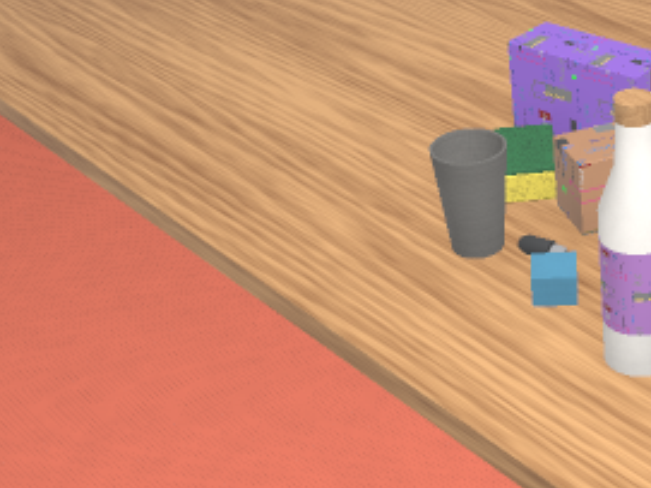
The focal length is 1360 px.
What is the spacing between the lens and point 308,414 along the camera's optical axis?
7.630 feet

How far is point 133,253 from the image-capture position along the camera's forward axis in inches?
112.75

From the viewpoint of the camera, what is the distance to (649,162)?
3.201 feet

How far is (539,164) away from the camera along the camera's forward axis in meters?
1.299

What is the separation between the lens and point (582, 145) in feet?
4.064

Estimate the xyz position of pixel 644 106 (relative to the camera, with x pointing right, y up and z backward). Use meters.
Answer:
(0.225, 0.098, -0.952)

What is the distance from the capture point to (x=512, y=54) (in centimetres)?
140.4

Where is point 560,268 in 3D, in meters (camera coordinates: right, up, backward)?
(0.199, -0.020, -1.155)

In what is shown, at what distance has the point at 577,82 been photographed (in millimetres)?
1353

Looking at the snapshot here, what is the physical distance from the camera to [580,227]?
4.094ft

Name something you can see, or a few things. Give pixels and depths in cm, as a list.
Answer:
- box (572, 75): 135.3 cm
- cup (472, 188): 119.4 cm
